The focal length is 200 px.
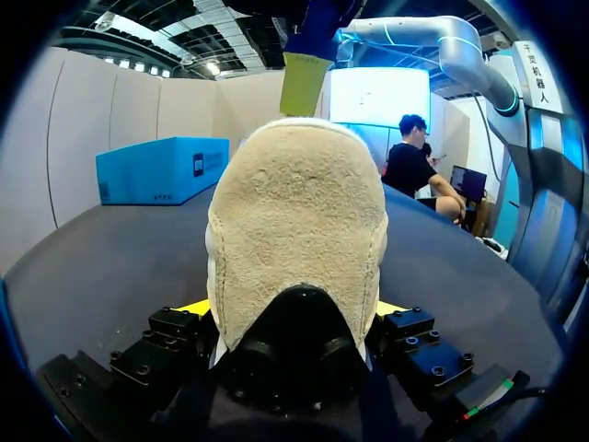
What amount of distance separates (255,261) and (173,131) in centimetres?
273.7

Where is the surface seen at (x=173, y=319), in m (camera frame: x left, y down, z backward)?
(0.050, 0.040, -0.064)

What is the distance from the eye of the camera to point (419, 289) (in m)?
0.162

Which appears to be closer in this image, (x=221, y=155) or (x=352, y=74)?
(x=221, y=155)

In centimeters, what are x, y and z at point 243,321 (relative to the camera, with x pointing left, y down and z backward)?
(1.7, 3.4, -6.1)

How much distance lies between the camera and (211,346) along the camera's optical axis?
0.240 feet

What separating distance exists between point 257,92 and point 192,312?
2.654m

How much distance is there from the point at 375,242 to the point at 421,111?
1948mm

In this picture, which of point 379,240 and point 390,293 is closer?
point 379,240

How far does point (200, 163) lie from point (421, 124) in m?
1.488

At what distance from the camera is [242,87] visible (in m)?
2.047

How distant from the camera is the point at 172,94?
170.7cm

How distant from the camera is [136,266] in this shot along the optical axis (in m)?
0.161

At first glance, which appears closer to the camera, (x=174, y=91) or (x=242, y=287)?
(x=242, y=287)

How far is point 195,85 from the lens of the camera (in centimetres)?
186.6

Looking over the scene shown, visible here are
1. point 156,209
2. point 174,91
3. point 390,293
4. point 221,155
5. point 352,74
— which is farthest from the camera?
point 174,91

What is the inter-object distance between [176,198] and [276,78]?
2.364 m

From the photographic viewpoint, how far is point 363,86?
1475 mm

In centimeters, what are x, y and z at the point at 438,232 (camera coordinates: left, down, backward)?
(-29.0, 1.4, -30.9)

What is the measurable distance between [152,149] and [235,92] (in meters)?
2.481

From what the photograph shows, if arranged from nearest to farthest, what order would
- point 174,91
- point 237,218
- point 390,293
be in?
point 237,218 → point 390,293 → point 174,91

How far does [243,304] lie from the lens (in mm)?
61

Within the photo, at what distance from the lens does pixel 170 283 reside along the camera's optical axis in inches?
5.95
